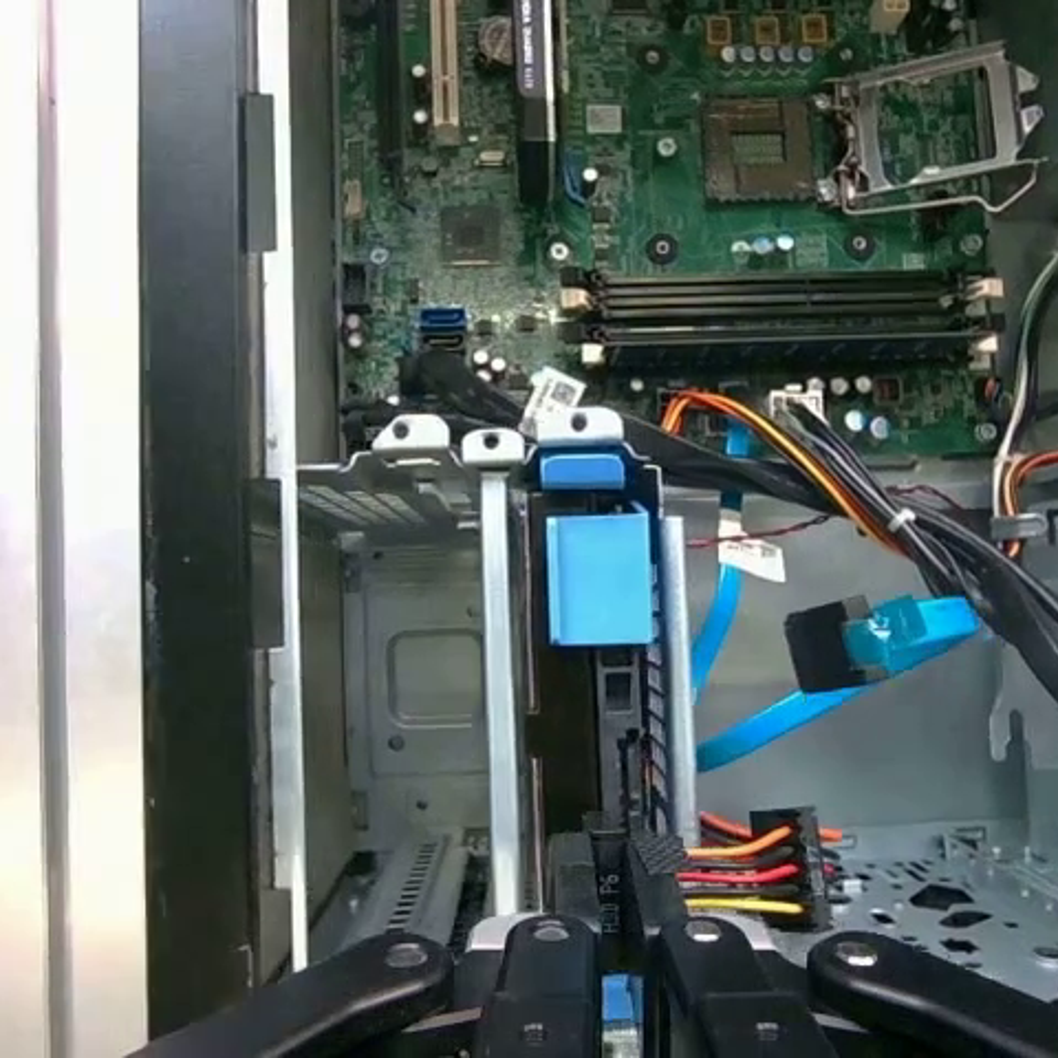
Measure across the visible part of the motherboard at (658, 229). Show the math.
Physical size ≈ 24.1 cm
Endpoints: (342, 229), (984, 229)
Apparent size = 984 − 342 = 642 px
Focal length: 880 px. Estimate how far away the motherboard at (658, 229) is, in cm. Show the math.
Depth = focal length × physical size ÷ apparent size = 880 × 24.1 ÷ 642 = 33.0 cm
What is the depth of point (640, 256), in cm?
32.6
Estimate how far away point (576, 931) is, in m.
0.116
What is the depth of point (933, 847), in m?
0.323
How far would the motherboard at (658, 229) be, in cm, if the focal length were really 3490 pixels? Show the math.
Depth = focal length × physical size ÷ apparent size = 3490 × 24.1 ÷ 642 = 131.0 cm
